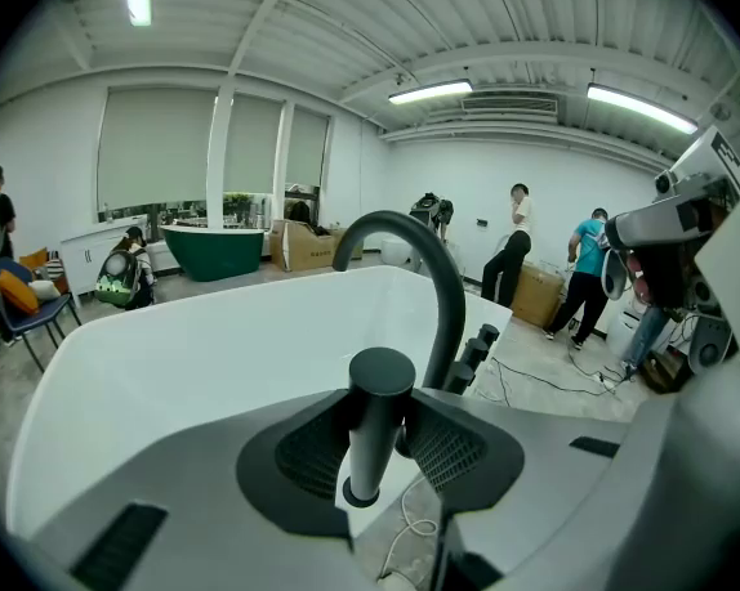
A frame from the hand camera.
How far does the spot at pixel [429, 316] lie from the point of view of this shot?
=> It's 0.98 m away.
How far are the spot at pixel [285, 358] and the faucet at [438, 276] from each other?
=> Around 0.80 m, point to point.
Quick one: depth of the spot at pixel [364, 135]?
=> Roughly 3.03 m.
